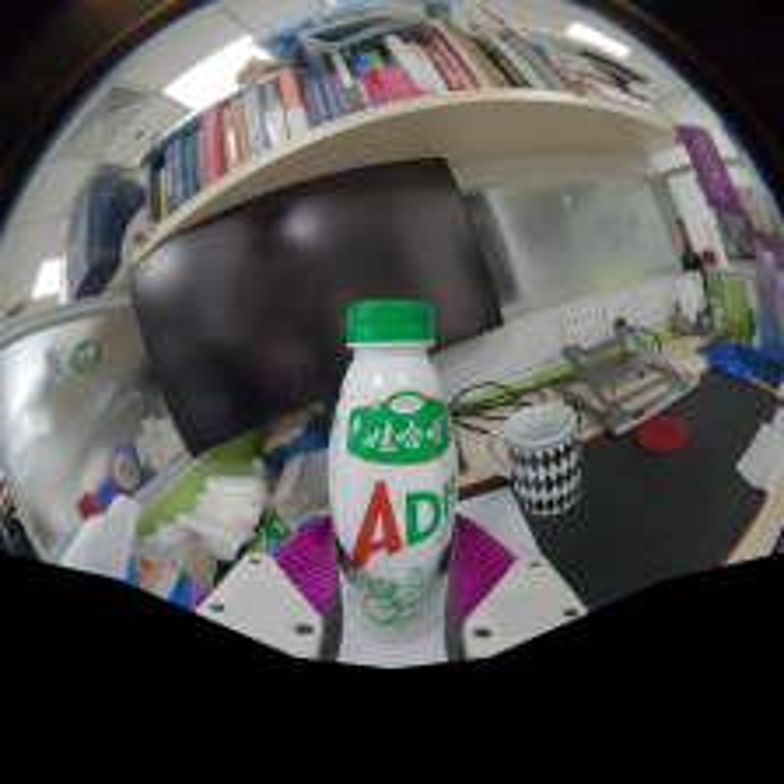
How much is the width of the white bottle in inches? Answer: 1.8 in
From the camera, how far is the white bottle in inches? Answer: 3.9 in
